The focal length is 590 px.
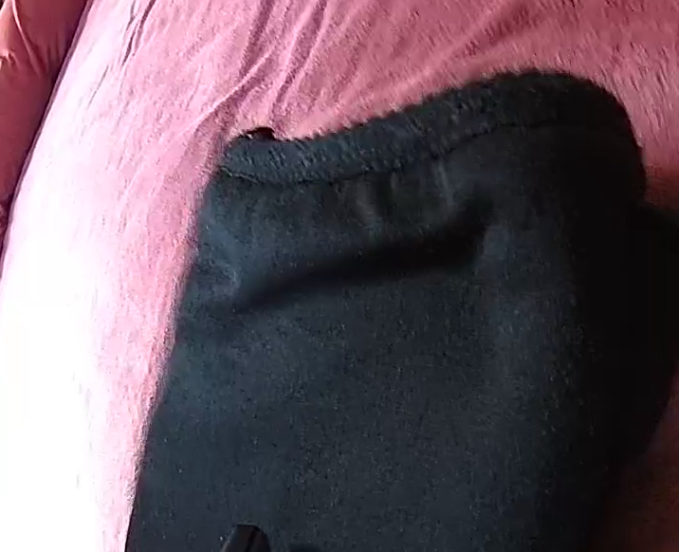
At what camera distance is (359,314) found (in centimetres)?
12.7

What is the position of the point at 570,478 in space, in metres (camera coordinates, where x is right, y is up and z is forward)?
(0.037, -0.032, 0.085)

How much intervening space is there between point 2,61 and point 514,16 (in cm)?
111.4

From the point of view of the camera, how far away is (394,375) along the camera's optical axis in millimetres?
116

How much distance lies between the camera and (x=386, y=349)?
0.119m

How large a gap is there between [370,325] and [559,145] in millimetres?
55

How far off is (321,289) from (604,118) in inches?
2.88

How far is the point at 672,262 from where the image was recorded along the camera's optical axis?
0.329ft

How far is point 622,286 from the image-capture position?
0.091 metres

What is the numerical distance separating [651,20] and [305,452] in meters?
0.134

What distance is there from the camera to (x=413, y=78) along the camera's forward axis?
0.185 m

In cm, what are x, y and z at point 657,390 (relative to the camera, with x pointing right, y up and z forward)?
(6.1, -2.0, 9.8)

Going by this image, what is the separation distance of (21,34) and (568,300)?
1186 millimetres

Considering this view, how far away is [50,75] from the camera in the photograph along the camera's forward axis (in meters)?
0.987

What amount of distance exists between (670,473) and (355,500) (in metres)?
0.064

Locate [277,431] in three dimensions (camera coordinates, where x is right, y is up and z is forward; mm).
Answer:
(-15, -37, 137)

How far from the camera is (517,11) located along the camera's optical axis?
15.6 cm

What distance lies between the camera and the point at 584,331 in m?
0.089
